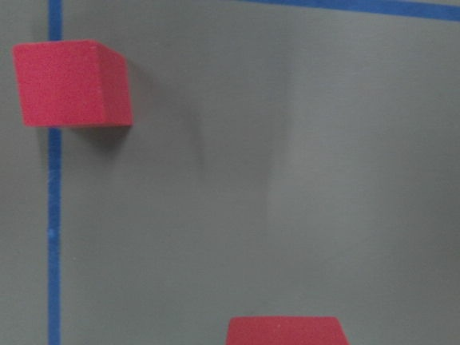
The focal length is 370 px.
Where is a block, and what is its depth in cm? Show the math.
Position in the image: (73, 80)
Opposite edges: (70, 41), (74, 126)
Size in pixels = sqrt((74 - 70)^2 + (126 - 41)^2) = 85 px
Actual size: about 4.9 cm
Depth = focal length * actual size / size in pixels = 370 * 4.9 / 85 = 21.3 cm
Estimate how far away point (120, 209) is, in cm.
27.9
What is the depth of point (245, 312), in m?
0.290
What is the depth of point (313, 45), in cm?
25.7
